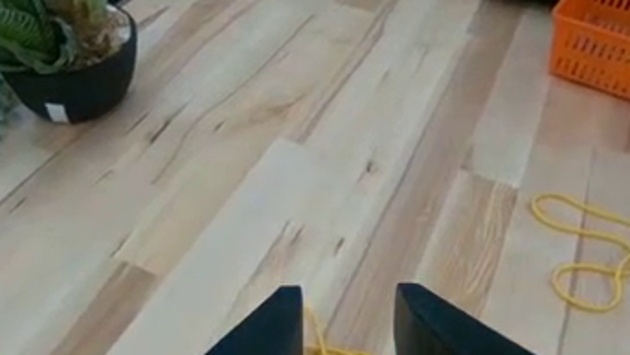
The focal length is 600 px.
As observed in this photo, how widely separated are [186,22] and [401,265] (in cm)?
32.7

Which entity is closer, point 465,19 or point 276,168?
point 276,168

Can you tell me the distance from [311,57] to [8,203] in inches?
10.82

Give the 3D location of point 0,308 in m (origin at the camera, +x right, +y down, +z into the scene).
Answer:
(-0.176, 0.073, 0.324)

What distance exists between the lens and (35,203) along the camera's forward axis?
38.3 centimetres

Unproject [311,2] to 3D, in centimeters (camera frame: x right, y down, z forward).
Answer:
(-0.4, -17.4, 60.5)

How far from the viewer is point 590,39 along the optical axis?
1.612 ft

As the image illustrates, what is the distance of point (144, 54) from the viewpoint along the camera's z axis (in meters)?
0.519

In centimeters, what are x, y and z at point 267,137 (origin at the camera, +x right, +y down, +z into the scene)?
(-3.6, -3.0, 44.7)

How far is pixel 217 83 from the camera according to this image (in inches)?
19.43

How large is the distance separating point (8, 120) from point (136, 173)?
0.391 feet

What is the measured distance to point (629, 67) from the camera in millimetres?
488

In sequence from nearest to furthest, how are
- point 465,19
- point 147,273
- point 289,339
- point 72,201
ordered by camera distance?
point 289,339
point 147,273
point 72,201
point 465,19

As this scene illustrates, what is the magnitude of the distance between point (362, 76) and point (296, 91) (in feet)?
0.202

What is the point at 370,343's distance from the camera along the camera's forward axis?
1.063 feet

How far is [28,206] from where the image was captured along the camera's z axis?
380mm

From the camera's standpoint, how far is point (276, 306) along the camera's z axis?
0.094 m

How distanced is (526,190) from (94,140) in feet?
1.021

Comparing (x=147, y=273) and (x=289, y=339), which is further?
(x=147, y=273)

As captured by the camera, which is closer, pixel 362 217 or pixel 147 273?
pixel 147 273

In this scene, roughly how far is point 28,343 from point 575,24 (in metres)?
0.455

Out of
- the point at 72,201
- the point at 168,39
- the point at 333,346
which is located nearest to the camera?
the point at 333,346

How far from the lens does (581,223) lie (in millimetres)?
401
